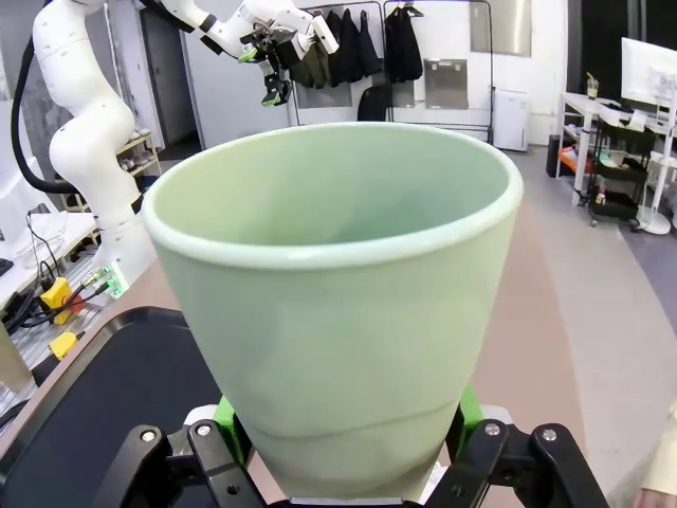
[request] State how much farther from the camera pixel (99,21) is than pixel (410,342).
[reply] 234.8 centimetres.
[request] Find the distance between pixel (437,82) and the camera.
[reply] 339.4 centimetres.
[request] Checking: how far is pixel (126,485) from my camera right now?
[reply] 7.7 centimetres.
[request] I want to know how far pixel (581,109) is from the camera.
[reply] 209.5 centimetres.
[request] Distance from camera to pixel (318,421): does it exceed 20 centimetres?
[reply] No.
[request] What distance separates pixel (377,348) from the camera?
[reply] 6.7 centimetres.
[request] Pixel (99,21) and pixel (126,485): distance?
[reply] 386.1 centimetres.
